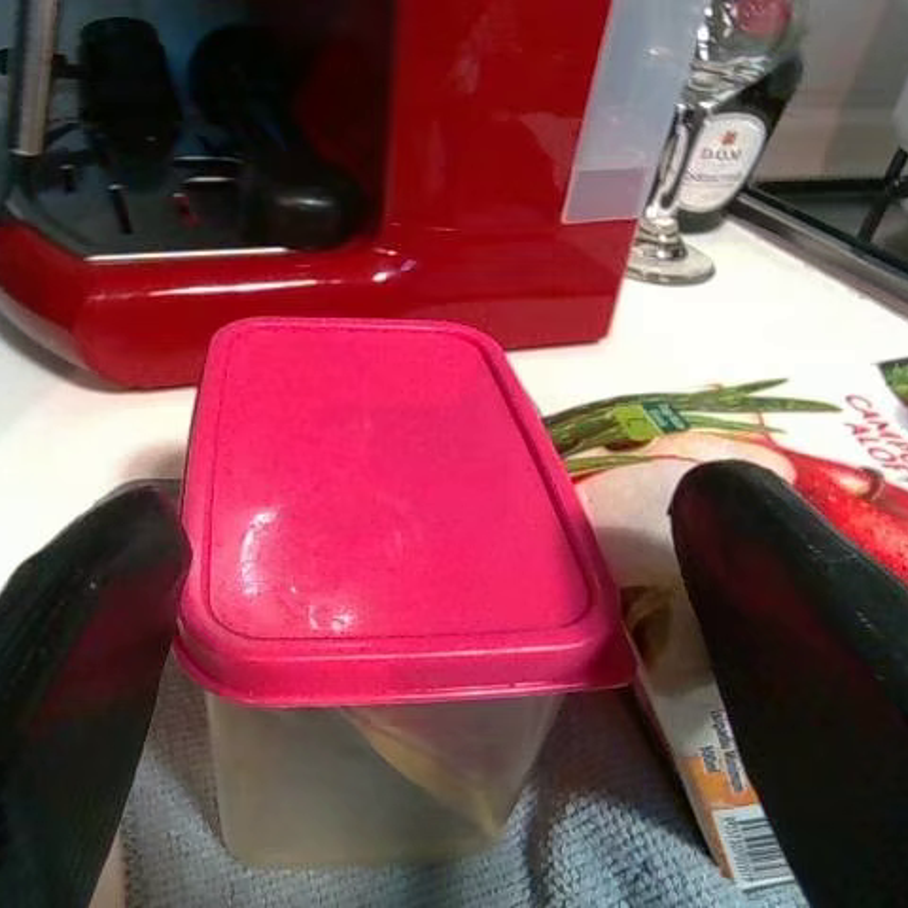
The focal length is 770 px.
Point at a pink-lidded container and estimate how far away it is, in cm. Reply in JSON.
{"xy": [398, 596], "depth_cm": 10.0}
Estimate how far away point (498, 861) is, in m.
0.131
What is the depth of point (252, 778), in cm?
11.4
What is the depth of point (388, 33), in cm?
23.0
